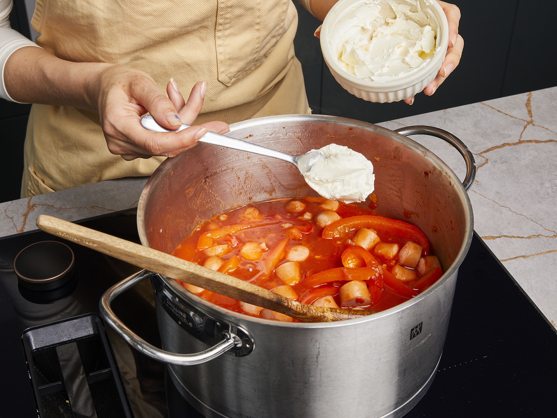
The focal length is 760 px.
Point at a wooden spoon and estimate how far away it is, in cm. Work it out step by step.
Pixel: (192, 273)
Opposite edges: (37, 220), (374, 312)
Size in pixels = sqrt((374 - 37)^2 + (312 - 220)^2) = 349 px
Actual size ≈ 21.9 cm
Distance = focal length * actual size / size in pixels = 760 * 21.9 / 349 = 47.7 cm
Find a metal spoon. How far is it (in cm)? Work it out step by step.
Pixel: (243, 145)
Opposite edges: (141, 121), (323, 158)
Size in pixels = sqrt((323 - 141)^2 + (158 - 121)^2) = 186 px
Actual size ≈ 14.9 cm
Distance = focal length * actual size / size in pixels = 760 * 14.9 / 186 = 60.9 cm
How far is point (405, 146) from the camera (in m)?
0.639
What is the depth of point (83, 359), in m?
0.593
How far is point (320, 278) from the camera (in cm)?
62.9
